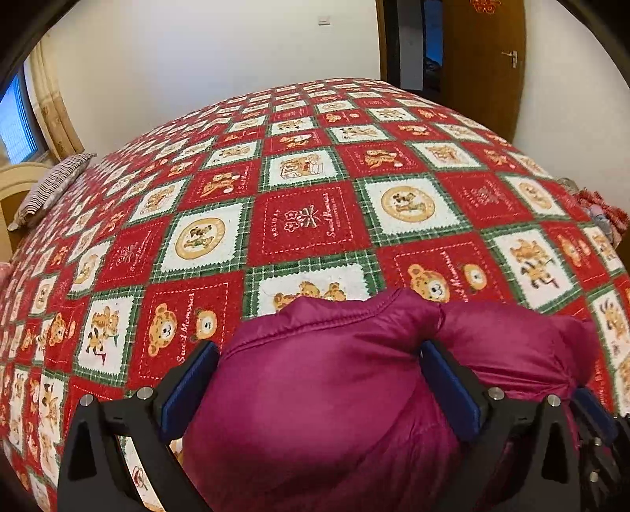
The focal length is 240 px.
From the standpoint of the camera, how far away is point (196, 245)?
184 mm

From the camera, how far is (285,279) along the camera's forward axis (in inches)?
6.11

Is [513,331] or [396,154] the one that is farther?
[396,154]

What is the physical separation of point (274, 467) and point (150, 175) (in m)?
0.445

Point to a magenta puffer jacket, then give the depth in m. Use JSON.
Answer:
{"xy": [327, 390], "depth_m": 0.077}

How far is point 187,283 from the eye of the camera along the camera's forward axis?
161 mm

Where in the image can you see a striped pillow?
[51,184]

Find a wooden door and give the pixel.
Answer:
[484, 58]

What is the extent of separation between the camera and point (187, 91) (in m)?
1.169

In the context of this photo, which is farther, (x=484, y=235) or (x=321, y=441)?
(x=484, y=235)

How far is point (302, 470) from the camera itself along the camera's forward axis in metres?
0.063

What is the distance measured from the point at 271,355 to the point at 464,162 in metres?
0.293

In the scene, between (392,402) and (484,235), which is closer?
(392,402)

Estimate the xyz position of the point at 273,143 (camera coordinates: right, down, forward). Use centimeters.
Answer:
(-6.2, -17.9, 30.3)

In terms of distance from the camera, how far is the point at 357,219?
0.598 ft

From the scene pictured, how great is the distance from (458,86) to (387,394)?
2465 mm

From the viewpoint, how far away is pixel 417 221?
0.175m

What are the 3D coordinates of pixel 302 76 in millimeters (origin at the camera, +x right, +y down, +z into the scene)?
(-106, -1397, 1328)

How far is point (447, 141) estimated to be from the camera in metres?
0.272

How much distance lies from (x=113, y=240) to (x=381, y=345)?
0.995 ft
